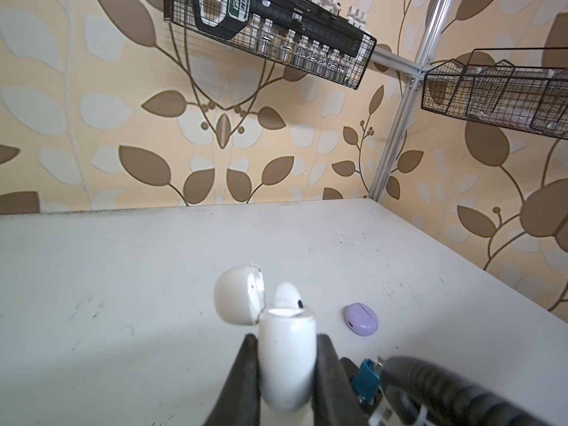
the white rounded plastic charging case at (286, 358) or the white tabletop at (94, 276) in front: The white rounded plastic charging case.
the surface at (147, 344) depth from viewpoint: 11.3 inches.
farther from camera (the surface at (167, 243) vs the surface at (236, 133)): The surface at (236, 133).
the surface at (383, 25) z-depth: 25.6 inches.
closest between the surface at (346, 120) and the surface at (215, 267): The surface at (215, 267).
